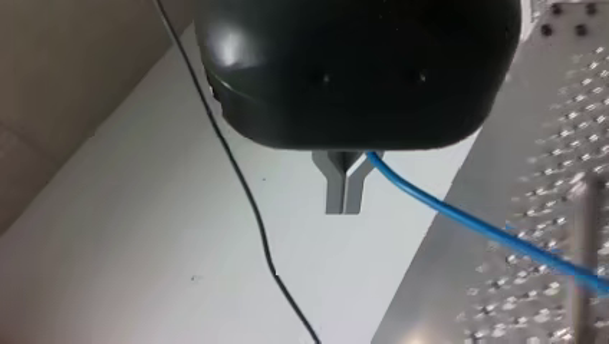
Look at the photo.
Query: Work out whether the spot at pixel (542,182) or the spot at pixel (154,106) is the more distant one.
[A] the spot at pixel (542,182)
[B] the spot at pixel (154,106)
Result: [B] the spot at pixel (154,106)
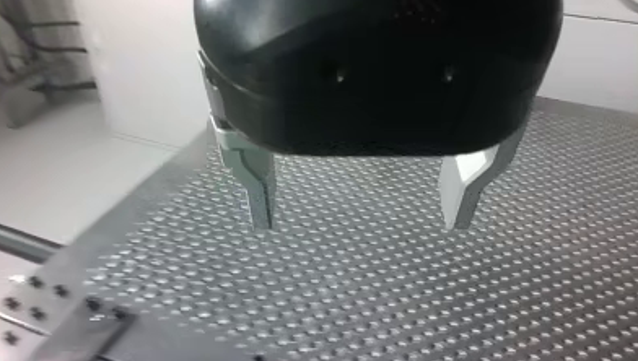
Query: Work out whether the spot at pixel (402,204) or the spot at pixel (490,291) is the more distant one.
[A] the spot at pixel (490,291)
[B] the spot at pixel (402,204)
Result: [B] the spot at pixel (402,204)
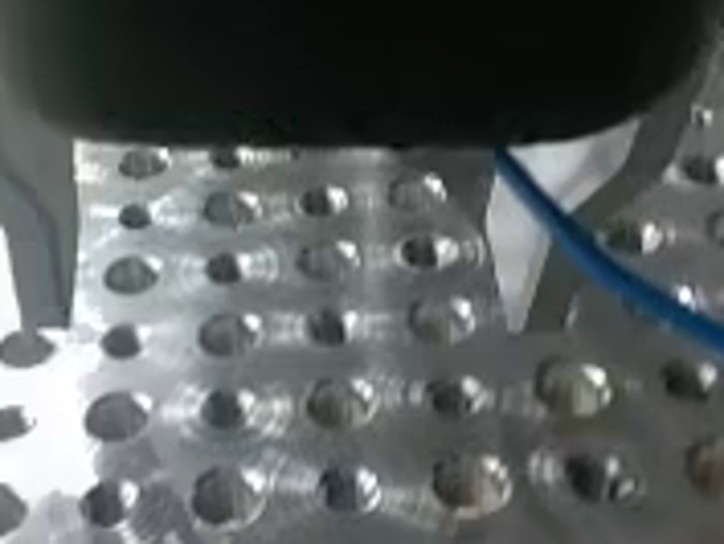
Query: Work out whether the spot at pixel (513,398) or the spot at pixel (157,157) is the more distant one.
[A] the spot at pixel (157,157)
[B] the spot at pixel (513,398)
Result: [A] the spot at pixel (157,157)
